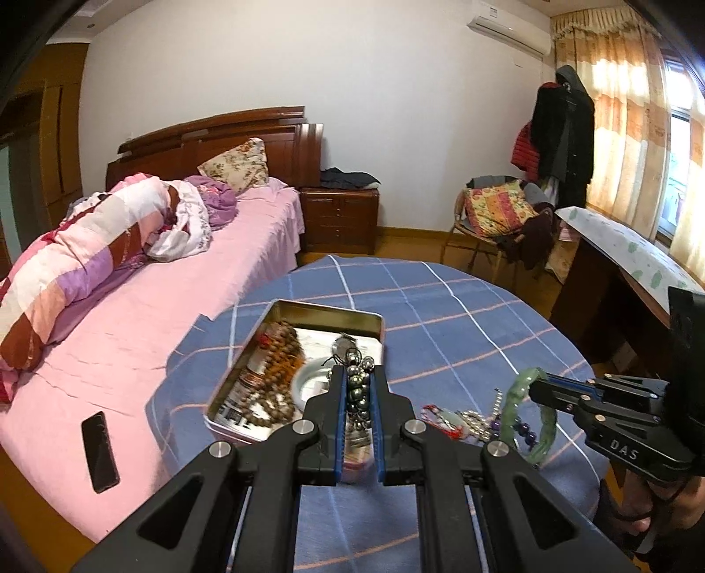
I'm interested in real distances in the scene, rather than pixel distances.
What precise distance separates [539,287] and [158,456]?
2.352 metres

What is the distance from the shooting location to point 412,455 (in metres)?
0.070

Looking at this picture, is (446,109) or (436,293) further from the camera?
(446,109)

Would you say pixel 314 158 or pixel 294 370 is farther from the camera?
pixel 314 158

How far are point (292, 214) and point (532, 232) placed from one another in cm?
133.8

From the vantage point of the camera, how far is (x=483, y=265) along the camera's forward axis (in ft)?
6.231

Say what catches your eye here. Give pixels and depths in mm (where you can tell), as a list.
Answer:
- blue checked cloth [463, 318]: 420 mm
- pink-sheeted bed [146, 318]: 569 mm
- phone [100, 452]

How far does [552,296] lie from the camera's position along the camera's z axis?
1.709 meters

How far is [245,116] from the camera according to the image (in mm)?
1511

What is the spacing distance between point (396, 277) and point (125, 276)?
921mm

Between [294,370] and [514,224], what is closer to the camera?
[294,370]

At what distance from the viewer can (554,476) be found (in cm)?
18.8

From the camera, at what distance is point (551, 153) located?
1299 mm

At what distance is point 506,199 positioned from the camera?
137.6 centimetres

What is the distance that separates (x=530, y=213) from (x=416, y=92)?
1302 mm

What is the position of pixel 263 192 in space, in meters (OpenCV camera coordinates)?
(-0.570, -0.694, 1.516)

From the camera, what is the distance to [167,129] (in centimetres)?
144.5

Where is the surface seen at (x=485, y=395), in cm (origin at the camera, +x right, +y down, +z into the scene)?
(16.2, 11.3, 29.7)
